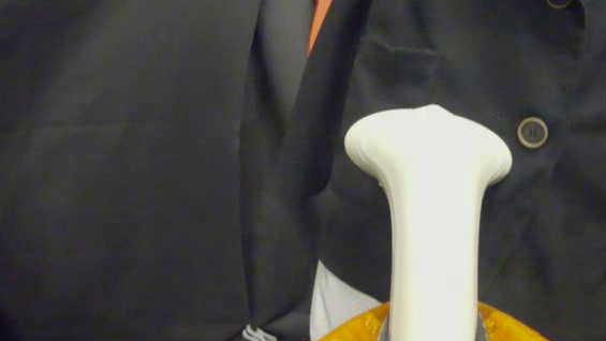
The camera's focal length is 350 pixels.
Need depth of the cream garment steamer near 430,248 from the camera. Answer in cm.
11.8 cm

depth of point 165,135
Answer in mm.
762 mm

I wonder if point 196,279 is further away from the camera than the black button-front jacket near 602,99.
Yes

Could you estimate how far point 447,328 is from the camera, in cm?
9.8 cm

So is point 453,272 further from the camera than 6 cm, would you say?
Yes

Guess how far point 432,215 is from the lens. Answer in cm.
12.4 cm

